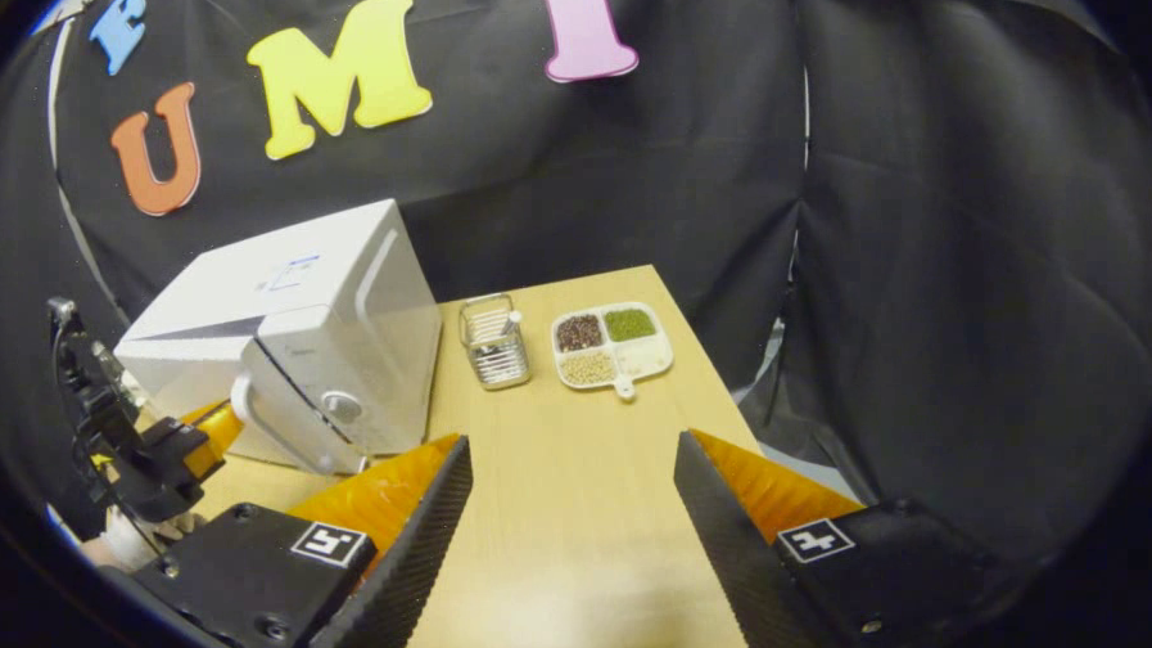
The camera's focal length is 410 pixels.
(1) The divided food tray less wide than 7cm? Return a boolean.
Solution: false
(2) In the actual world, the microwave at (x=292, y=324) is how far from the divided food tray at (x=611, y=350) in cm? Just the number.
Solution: 41.1
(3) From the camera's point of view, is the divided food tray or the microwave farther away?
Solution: divided food tray
